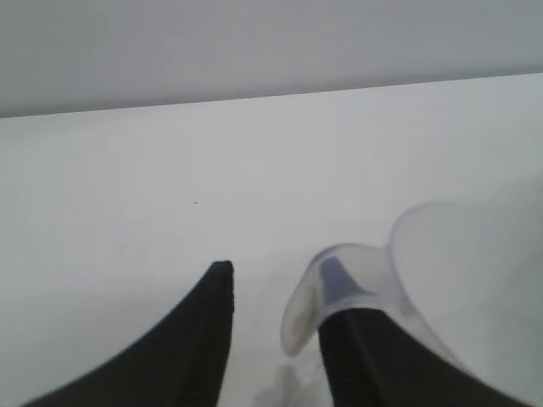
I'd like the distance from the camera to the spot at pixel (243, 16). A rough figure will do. Approximately 12 inches.
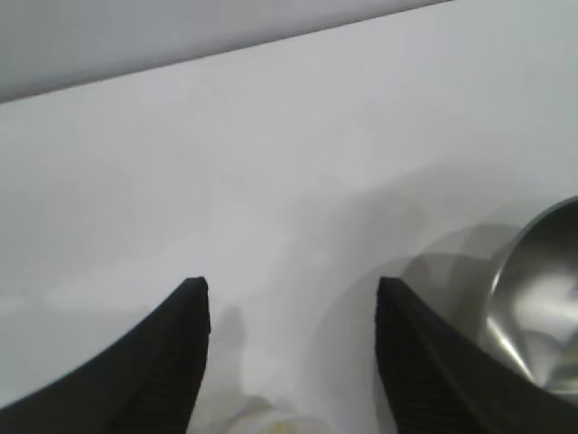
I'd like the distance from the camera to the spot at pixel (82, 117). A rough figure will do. Approximately 11 inches.
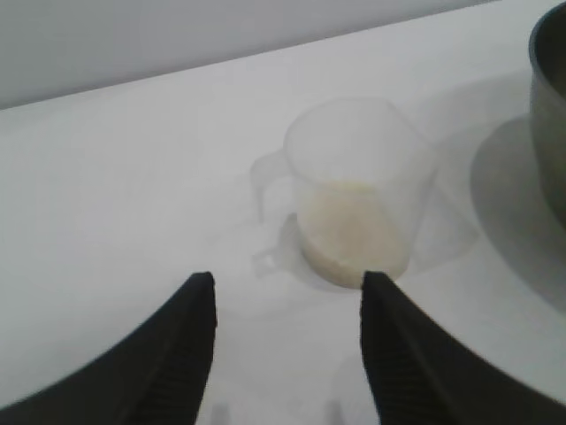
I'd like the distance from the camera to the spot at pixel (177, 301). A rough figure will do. Approximately 4 inches.
